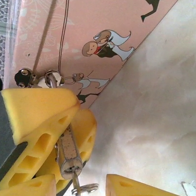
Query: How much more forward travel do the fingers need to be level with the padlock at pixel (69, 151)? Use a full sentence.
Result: The axial distance from the jaws to the padlock at pixel (69, 151) is 2.1 cm.
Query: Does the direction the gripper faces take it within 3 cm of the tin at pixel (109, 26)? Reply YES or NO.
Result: NO
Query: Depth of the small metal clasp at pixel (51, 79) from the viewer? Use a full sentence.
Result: The estimated depth of the small metal clasp at pixel (51, 79) from the camera is 15.1 cm.
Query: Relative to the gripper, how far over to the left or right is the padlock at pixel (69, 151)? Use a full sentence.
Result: Centering the tool tip on the padlock at pixel (69, 151) calls for a sideways translation of 0.7 cm left.
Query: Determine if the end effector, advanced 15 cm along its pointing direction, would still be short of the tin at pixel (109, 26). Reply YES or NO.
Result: NO
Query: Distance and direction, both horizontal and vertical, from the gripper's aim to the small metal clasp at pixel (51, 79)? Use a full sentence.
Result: In the plane at right angles to the fingers, the tool must move to align with the small metal clasp at pixel (51, 79) by 2.2 cm left and 2.9 cm up.
